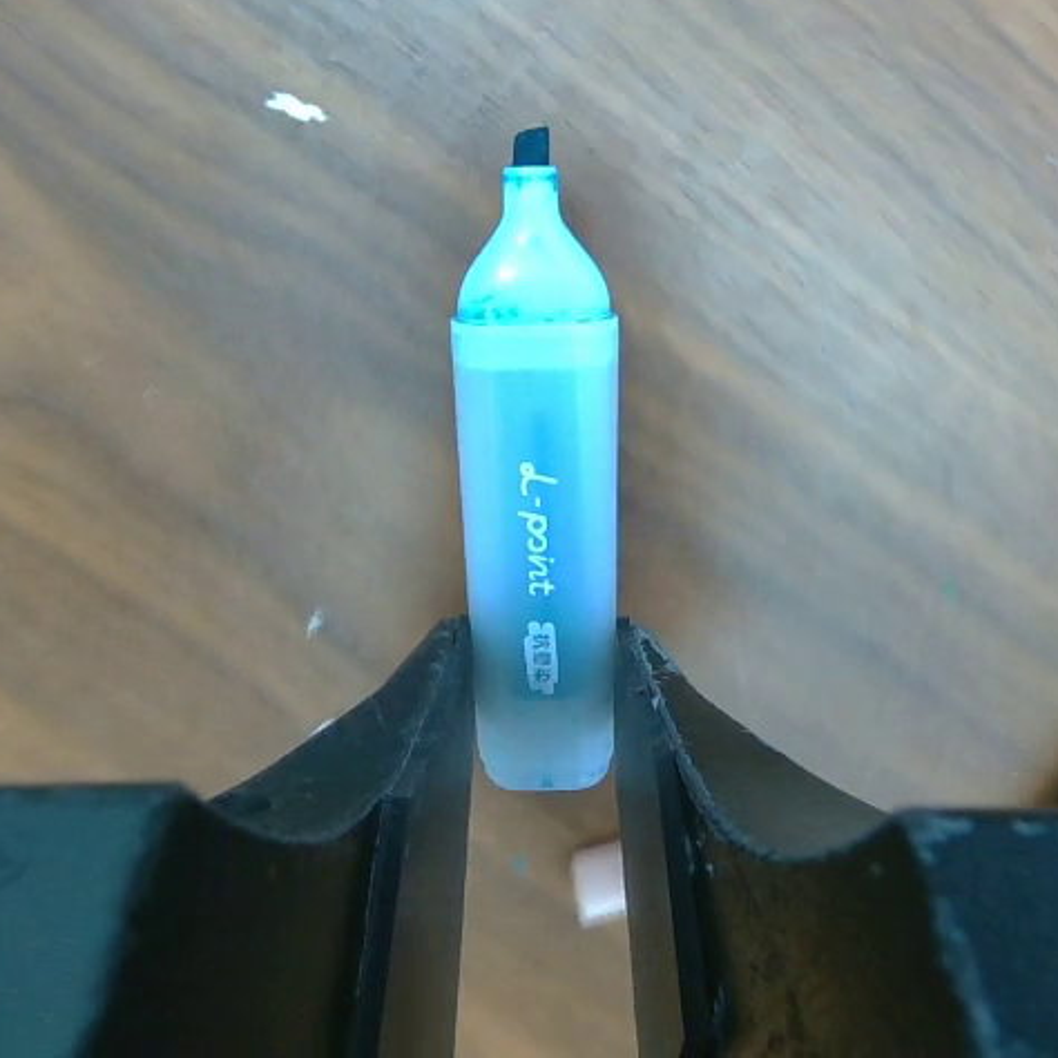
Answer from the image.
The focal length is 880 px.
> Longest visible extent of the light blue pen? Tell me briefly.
9.6 cm end to end.
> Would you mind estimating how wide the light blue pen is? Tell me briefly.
Close to 2.1 cm.
